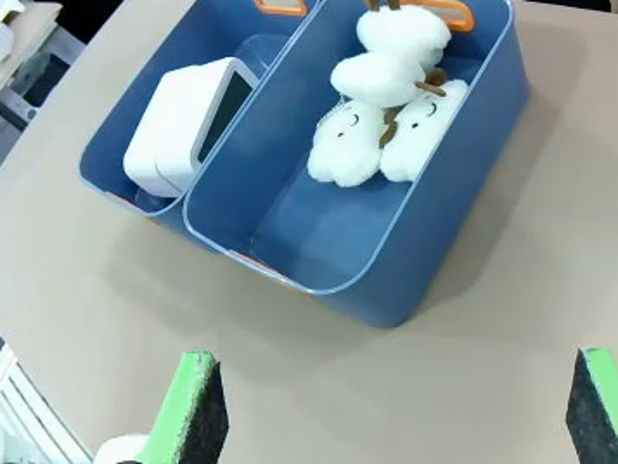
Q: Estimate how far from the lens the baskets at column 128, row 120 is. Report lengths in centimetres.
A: 67.7 cm
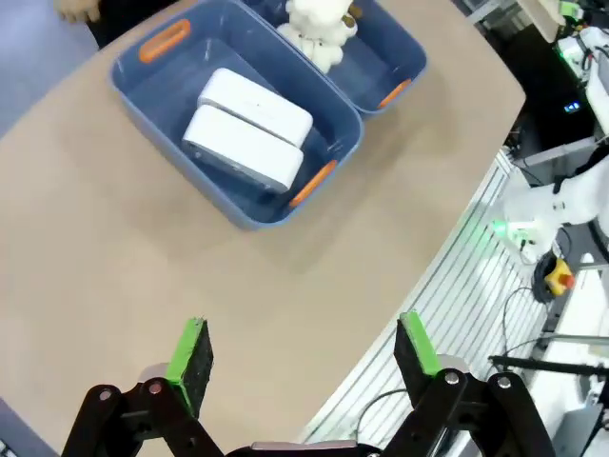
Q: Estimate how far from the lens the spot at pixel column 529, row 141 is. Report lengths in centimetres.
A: 198.1 cm
